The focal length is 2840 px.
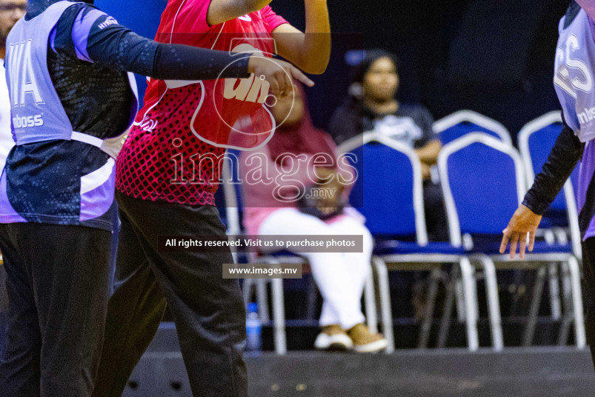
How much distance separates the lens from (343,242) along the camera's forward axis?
1088 centimetres

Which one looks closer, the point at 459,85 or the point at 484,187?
the point at 484,187

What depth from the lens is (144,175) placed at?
6.61m

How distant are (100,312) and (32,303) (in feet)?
0.69

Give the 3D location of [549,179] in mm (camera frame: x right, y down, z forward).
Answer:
(679, -51, 7658)

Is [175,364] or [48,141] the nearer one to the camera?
[48,141]

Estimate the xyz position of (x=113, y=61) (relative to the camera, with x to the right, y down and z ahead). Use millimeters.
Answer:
(-398, -296, 6148)

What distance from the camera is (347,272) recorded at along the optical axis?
43.3 ft

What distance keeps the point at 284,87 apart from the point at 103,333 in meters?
0.72

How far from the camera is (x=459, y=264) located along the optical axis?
1500cm

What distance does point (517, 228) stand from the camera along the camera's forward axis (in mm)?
7772

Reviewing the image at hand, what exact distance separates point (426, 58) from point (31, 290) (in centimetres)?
1559

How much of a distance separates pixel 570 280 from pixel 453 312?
4.14 feet

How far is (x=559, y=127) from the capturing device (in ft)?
51.1

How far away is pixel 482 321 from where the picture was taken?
14987 millimetres

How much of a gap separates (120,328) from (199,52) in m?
1.11

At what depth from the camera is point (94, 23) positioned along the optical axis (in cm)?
624

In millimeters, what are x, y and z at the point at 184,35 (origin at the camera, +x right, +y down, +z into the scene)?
(-267, -385, 6687)

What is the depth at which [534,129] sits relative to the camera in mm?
15233

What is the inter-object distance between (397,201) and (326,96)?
6769 millimetres

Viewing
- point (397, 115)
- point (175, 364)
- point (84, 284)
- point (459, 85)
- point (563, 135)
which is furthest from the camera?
point (459, 85)

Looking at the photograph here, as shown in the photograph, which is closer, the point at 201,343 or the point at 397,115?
the point at 201,343

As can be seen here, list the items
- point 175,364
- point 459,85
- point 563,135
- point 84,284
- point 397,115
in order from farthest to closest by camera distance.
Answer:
point 459,85
point 397,115
point 175,364
point 563,135
point 84,284
